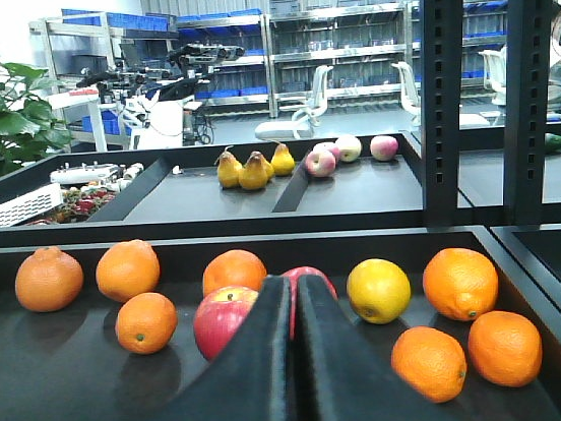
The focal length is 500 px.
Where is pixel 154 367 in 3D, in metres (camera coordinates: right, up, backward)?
(-0.153, -0.191, -0.630)

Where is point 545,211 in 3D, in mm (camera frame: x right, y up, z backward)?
(445, -1, -842)

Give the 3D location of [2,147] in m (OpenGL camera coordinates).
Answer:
(-1.300, 0.295, -2.391)

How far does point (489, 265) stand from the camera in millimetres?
648

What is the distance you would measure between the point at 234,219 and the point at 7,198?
0.813m

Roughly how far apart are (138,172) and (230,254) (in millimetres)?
920

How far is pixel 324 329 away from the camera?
0.091 meters

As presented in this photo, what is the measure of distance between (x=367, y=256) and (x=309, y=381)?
0.731 metres

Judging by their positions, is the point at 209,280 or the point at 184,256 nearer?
the point at 209,280

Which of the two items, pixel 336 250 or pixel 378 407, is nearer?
pixel 378 407

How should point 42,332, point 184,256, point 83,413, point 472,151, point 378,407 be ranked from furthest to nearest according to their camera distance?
point 472,151, point 184,256, point 42,332, point 83,413, point 378,407

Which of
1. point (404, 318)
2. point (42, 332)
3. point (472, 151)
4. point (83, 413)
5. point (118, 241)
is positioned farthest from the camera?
point (472, 151)

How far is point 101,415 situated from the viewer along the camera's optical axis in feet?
1.827

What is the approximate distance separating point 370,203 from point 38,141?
195.3cm

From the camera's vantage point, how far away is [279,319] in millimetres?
94

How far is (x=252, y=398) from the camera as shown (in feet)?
0.229

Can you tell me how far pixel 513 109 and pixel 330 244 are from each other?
34.4cm

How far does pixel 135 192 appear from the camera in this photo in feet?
4.332

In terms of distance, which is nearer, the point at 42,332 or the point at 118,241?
the point at 42,332

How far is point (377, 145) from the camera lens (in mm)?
1473

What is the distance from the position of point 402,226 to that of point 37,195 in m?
0.919

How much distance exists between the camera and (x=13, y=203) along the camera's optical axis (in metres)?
1.273

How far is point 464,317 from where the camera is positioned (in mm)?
635
